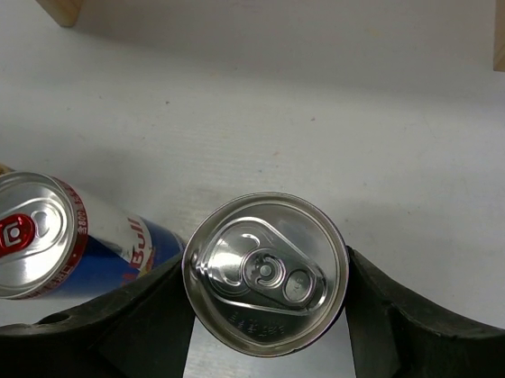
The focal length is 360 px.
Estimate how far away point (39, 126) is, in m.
0.301
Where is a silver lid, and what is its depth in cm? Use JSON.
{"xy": [31, 200], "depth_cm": 14.1}
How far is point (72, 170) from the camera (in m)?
0.290
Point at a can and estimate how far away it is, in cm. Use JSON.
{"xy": [265, 265], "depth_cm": 11.7}
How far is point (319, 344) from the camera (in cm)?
24.7
